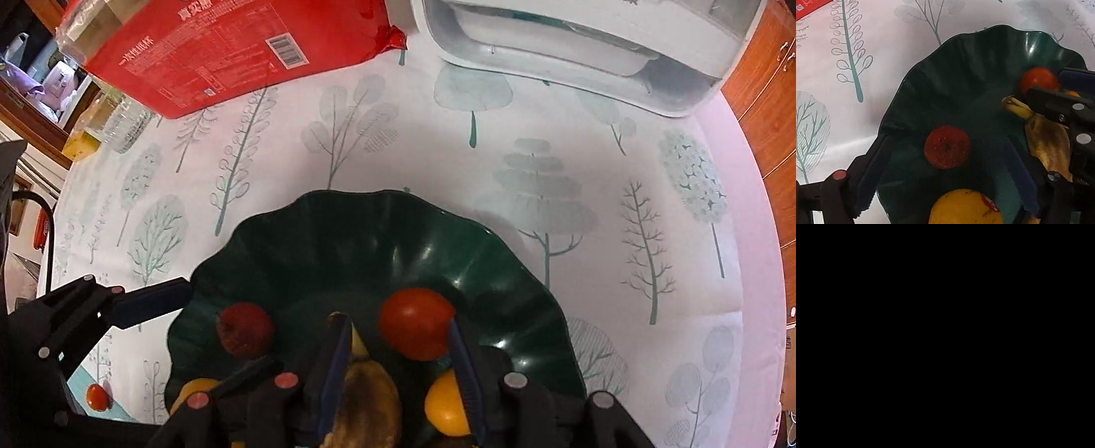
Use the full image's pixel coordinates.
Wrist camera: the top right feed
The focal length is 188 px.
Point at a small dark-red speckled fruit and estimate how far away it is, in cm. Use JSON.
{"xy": [946, 147], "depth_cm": 12.4}
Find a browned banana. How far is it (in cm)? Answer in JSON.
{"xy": [1048, 142], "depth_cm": 12.2}
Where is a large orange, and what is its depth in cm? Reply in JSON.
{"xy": [965, 223], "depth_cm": 9.1}
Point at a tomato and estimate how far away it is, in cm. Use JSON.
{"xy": [1039, 81], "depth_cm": 14.6}
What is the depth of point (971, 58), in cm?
15.7
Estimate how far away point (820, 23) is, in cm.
18.2
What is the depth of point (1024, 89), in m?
0.153
